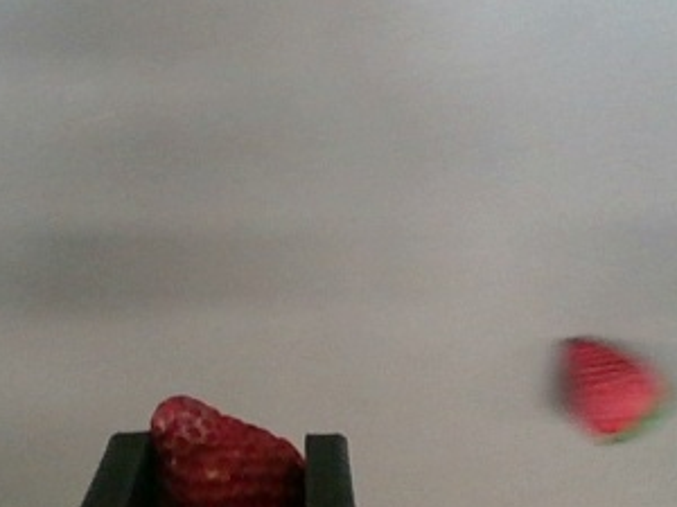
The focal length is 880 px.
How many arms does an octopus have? An octopus has eight arms.
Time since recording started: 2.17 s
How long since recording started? It has been 2.17 seconds since recording started.
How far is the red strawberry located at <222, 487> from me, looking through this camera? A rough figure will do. Around 15 cm
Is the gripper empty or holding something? The gripper has a red strawberry between its jaws.
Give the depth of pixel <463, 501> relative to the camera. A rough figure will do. Around 35 cm
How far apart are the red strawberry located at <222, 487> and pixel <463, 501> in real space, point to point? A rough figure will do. Around 22 cm
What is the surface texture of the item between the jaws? Bumpy and dimpled
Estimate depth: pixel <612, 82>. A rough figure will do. Around 29 cm
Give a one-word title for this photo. Strawberries
